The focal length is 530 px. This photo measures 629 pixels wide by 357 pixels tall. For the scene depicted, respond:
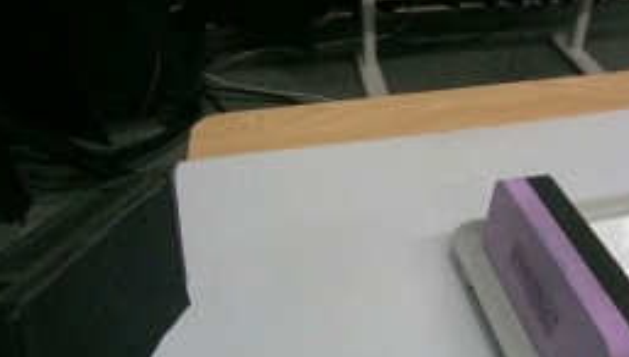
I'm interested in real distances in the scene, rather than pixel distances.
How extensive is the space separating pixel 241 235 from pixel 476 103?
0.25 meters

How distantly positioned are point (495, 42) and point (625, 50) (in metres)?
0.48

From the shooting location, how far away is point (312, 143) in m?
0.44

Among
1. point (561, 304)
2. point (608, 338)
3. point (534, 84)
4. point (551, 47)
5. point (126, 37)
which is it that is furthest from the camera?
point (551, 47)

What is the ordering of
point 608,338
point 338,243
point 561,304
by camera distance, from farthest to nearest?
point 338,243 > point 561,304 > point 608,338

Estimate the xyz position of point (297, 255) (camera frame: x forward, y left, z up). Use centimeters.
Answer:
(31.2, 0.9, -4.5)

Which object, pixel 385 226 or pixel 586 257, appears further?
pixel 385 226

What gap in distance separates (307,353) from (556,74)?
172.3 centimetres

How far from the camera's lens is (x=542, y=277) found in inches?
8.78

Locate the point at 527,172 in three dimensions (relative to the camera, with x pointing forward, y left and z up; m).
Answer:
(0.350, -0.147, 0.004)

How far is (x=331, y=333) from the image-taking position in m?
0.27

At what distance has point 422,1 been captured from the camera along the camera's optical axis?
7.004 feet

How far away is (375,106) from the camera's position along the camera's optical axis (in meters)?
0.47

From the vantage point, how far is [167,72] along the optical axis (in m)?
1.45

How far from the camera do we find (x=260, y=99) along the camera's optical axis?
1731 millimetres

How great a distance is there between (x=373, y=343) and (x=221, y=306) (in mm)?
83

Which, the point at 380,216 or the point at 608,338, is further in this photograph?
the point at 380,216

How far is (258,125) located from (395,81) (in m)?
1.33

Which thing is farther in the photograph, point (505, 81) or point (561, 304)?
point (505, 81)

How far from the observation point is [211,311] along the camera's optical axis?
286 millimetres

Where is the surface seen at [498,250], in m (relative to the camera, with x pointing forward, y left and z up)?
(0.265, -0.095, -0.038)

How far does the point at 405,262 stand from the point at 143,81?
1252 millimetres

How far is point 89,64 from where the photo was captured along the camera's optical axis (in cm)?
138.5
